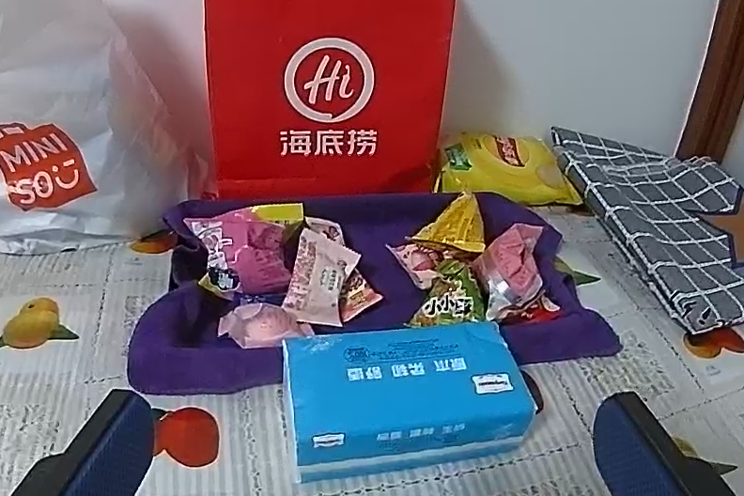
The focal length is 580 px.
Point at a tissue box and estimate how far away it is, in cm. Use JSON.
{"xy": [412, 396], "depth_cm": 34.9}
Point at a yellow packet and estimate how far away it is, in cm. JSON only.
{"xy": [517, 167], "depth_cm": 65.4}
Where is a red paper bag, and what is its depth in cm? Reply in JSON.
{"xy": [329, 44], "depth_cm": 50.5}
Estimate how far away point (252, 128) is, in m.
0.541
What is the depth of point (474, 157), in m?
0.646
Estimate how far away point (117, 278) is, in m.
0.504
